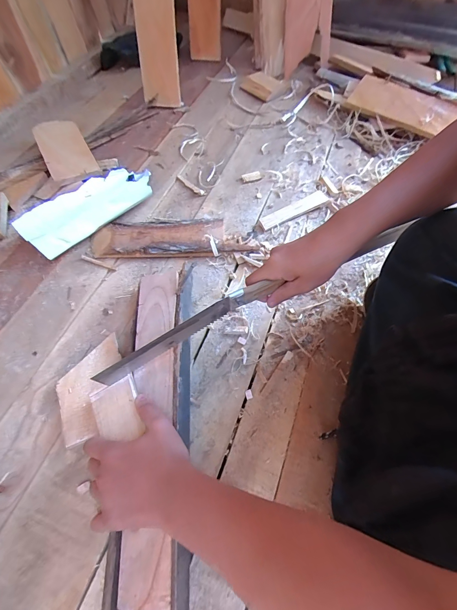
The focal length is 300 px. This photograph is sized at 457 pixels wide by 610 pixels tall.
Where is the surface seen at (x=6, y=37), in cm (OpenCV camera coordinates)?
(-53.9, -65.0, 72.2)

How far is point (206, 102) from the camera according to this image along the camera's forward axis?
0.814 metres

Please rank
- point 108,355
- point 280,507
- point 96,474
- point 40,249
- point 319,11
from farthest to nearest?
point 319,11
point 40,249
point 108,355
point 96,474
point 280,507

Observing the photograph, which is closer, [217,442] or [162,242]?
[217,442]

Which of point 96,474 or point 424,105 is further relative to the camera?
point 424,105

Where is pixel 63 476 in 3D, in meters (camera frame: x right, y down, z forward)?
(-0.209, 0.217, 0.375)

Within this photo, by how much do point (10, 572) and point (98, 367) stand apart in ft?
0.771

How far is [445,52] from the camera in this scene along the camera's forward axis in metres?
0.819

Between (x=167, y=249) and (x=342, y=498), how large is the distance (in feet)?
1.465

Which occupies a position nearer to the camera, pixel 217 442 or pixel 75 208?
pixel 217 442

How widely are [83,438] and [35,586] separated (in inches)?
5.83

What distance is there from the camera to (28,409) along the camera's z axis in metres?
0.416

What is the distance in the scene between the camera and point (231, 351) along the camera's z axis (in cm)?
45.8

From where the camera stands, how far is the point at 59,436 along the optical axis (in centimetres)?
39.9

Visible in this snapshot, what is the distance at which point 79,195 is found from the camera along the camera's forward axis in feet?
1.956

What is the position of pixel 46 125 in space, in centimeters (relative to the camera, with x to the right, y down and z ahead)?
(-42.0, -41.3, 68.4)

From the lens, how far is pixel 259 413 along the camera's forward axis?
416 mm

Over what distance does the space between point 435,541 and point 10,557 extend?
0.427 meters

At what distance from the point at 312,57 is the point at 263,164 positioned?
45.6cm

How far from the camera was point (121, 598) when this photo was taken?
28.4 cm

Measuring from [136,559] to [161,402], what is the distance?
0.492 feet

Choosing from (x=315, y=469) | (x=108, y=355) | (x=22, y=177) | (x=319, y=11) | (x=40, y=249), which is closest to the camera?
(x=315, y=469)

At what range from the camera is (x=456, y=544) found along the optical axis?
0.209 metres
